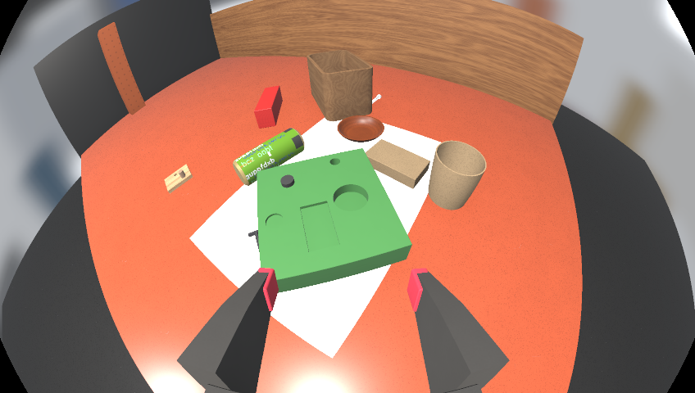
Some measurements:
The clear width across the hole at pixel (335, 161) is 1.7 cm.
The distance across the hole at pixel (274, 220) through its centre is 2.5 cm.
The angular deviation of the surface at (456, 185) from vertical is 3 deg.
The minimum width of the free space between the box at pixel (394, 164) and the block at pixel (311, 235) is 0.6 cm.
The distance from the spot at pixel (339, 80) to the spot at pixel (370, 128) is 12.6 cm.
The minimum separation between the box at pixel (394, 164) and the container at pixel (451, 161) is 1.6 cm.
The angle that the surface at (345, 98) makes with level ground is 90 deg.
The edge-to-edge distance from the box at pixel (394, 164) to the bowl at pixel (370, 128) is 1.2 cm.
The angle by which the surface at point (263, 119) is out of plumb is 0 deg.
